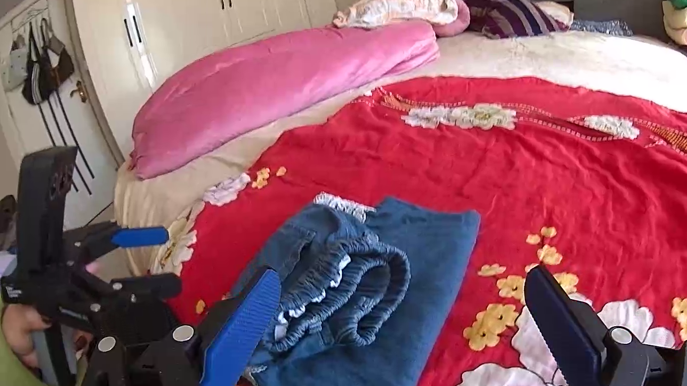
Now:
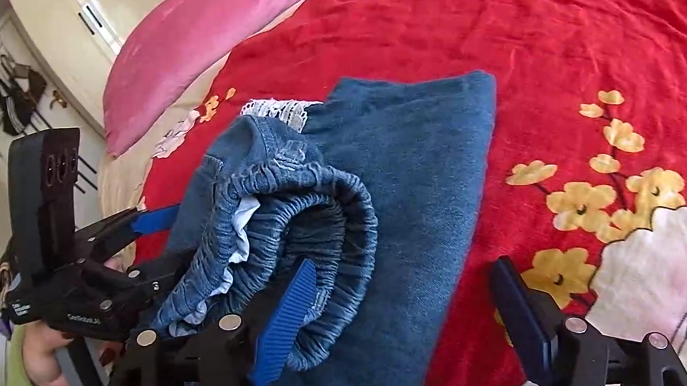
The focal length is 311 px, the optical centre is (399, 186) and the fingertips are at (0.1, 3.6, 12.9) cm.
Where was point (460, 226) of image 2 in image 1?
[452, 288]
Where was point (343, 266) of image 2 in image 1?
[386, 296]
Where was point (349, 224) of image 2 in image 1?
[393, 277]
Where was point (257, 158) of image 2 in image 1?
[343, 235]
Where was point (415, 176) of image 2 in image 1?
[430, 261]
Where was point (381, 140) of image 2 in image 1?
[412, 240]
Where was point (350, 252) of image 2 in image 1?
[391, 289]
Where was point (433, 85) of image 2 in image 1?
[445, 215]
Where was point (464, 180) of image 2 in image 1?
[456, 268]
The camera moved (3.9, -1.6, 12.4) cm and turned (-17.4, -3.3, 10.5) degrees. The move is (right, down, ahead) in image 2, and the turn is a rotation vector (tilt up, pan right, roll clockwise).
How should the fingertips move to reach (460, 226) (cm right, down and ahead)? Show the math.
Match in image 1: (452, 288)
Lens distortion: too large to triangulate
Estimated depth ≈ 11.6 cm
Right of the camera = (x - centre x) * depth / focal length = (460 - 399) * 11.6 / 311 = 2.3 cm
Down from the camera = (y - centre y) * depth / focal length = (226 - 186) * 11.6 / 311 = 1.5 cm
Offset = (right, down, depth) - fingertips = (2.3, 1.5, 11.6) - (0.1, 3.6, 12.9) = (2.2, -2.1, -1.3) cm
Between the fingers? no
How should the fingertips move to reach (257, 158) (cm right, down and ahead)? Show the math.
Match in image 1: (343, 235)
Lens distortion: too large to triangulate
Estimated depth ≈ 13.3 cm
Right of the camera ≈ -6.6 cm
Down from the camera ≈ -1.3 cm
Offset = (right, down, depth) - fingertips = (-6.6, -1.3, 13.3) - (0.1, 3.6, 12.9) = (-6.7, -4.9, 0.4) cm
Between the fingers? no
